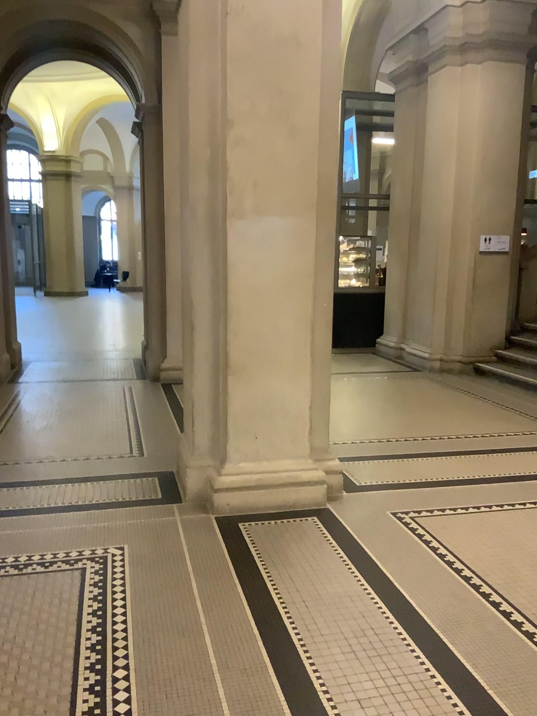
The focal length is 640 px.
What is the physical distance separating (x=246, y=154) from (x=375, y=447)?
244cm

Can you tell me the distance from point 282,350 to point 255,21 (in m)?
1.82

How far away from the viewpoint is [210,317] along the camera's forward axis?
12.4 ft

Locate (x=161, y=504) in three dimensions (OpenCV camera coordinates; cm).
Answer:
(-66, 90, 395)

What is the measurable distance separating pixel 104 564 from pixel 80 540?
1.11ft

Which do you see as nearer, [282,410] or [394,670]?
[394,670]

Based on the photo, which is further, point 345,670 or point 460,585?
point 460,585

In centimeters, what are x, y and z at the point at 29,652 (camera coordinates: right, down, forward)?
(-91, 112, 245)

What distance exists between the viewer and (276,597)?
2.87 m

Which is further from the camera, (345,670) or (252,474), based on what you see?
(252,474)

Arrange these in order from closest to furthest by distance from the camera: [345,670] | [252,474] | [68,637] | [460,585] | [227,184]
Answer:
[345,670] < [68,637] < [460,585] < [227,184] < [252,474]

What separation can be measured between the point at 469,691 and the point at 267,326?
2157 millimetres

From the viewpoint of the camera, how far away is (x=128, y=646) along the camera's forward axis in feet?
8.17

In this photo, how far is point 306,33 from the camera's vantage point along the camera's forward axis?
367 centimetres

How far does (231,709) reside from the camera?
215 centimetres

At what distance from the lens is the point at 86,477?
4329 millimetres

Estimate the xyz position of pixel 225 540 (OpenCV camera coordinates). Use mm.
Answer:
(-234, 983, 3459)

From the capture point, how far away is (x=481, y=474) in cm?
449

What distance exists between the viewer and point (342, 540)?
3.48 m

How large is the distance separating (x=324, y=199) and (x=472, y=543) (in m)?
2.15

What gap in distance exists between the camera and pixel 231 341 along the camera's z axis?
148 inches

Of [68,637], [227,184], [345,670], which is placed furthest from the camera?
[227,184]

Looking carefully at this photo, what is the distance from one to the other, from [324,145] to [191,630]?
9.08 feet
